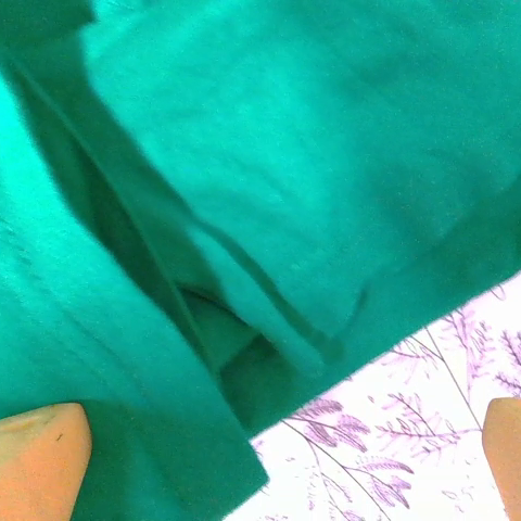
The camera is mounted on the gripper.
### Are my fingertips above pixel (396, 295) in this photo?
no

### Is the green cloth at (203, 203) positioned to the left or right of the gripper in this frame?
left

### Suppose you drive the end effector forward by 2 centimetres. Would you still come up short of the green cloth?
yes

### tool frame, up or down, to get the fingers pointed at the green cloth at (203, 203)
up

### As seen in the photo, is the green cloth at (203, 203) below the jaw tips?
no

